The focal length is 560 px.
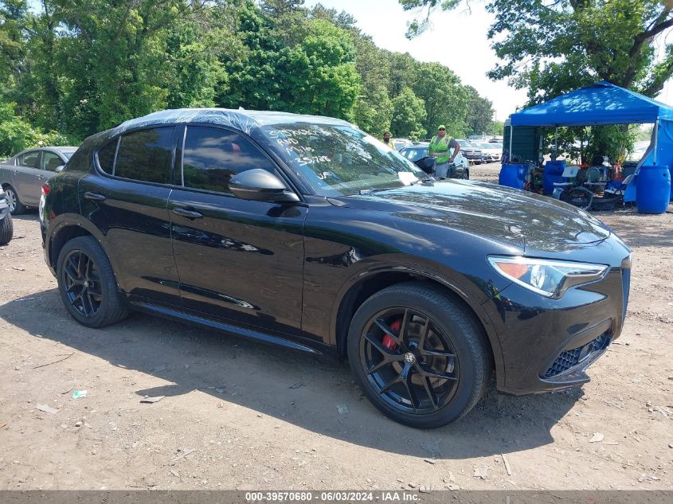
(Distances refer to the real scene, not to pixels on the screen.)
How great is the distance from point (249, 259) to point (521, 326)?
5.74 feet

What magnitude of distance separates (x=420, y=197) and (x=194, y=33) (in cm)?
1867

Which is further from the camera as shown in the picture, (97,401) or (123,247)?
(123,247)

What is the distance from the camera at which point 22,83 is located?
20203mm

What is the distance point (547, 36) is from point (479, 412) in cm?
1710

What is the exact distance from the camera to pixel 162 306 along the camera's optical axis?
431 centimetres

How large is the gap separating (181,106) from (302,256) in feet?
57.6

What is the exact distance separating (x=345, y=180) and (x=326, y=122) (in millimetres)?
845

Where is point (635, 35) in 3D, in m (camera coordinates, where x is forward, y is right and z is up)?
(15.30, 8.18, 5.94)

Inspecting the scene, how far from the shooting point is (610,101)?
44.8ft

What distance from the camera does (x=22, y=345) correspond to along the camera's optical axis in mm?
4562

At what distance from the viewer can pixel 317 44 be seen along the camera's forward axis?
103 feet

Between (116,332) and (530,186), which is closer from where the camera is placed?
(116,332)

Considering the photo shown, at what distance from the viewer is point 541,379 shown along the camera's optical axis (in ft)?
9.45

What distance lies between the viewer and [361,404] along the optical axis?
11.5 feet

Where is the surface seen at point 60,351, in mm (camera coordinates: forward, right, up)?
(4430, -2187, -790)

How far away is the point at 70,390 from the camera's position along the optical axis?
3.78 meters

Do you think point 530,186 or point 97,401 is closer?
point 97,401

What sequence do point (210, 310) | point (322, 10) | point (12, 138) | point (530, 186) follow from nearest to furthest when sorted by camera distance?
point (210, 310) < point (530, 186) < point (12, 138) < point (322, 10)

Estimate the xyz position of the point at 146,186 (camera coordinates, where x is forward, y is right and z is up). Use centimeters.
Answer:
(427, -146, 50)

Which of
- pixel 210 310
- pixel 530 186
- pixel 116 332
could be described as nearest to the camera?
pixel 210 310

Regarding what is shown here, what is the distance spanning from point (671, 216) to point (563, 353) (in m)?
10.6

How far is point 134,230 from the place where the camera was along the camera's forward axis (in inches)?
169
